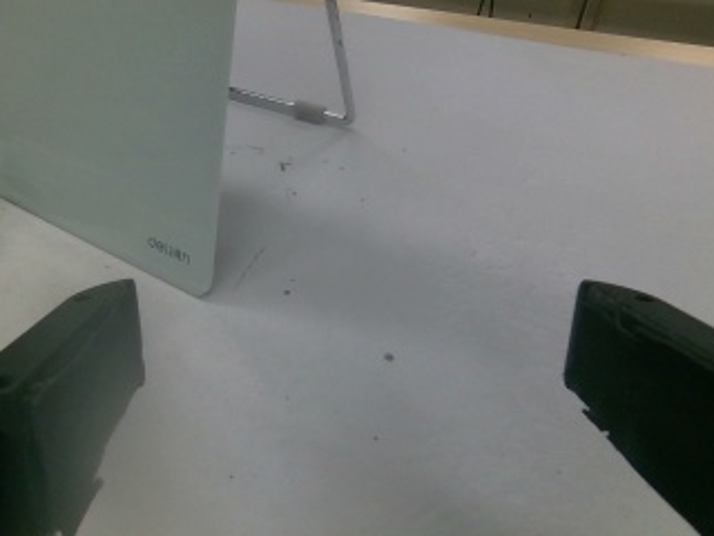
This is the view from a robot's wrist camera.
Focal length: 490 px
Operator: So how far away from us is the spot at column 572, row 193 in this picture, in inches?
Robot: About 9.2in.
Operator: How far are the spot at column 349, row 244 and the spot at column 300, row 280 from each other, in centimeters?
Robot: About 2.9cm.
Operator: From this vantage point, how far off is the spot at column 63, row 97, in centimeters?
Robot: About 18.0cm.
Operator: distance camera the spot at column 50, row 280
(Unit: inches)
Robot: About 7.2in.
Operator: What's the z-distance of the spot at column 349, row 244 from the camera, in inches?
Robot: About 8.0in.
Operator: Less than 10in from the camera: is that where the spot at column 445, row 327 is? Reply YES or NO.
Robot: YES.
